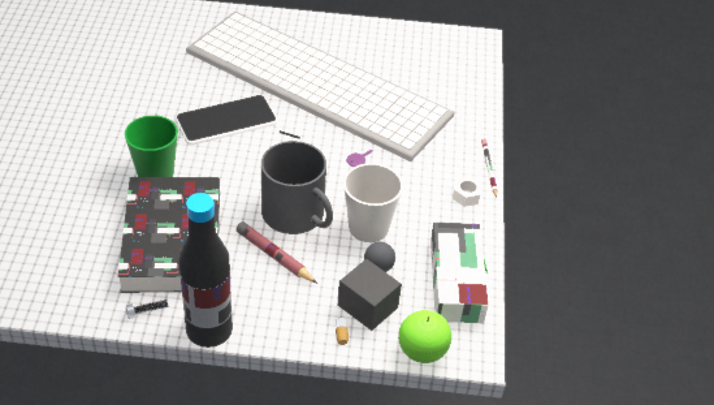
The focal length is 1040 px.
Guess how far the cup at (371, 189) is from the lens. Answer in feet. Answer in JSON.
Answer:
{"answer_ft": 4.8}
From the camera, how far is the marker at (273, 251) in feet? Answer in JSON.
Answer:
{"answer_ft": 4.6}
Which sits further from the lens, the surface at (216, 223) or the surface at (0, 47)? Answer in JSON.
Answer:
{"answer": "surface at (0, 47)"}
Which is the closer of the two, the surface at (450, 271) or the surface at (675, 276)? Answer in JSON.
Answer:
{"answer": "surface at (450, 271)"}
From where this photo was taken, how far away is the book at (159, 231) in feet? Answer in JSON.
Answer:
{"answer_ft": 4.6}
